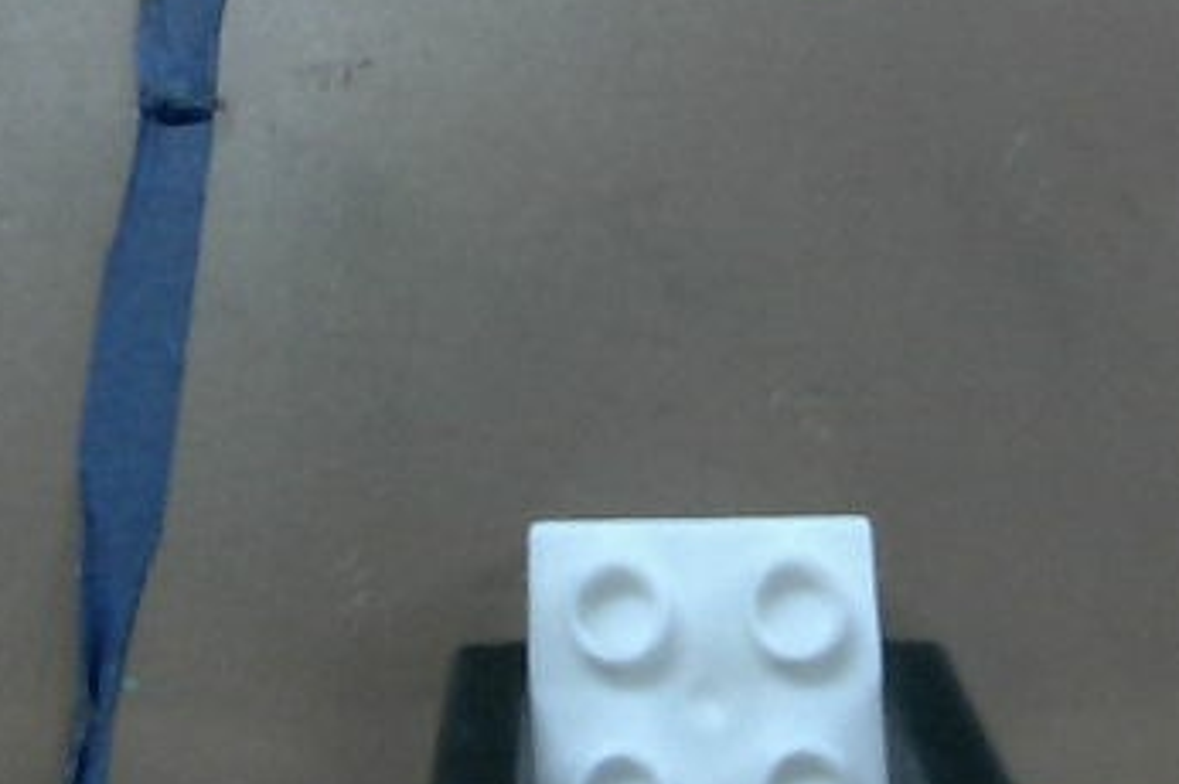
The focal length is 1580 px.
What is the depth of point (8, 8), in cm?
18.3
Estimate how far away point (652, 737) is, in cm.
13.9
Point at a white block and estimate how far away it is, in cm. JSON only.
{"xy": [707, 727], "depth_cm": 13.9}
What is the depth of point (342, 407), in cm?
17.0
